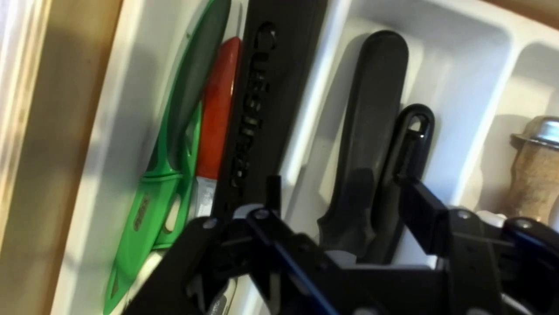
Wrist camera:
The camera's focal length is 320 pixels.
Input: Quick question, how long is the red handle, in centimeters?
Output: About 8.3 cm
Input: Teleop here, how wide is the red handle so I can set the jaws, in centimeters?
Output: About 1.7 cm
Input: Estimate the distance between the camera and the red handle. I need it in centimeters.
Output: About 19.5 cm
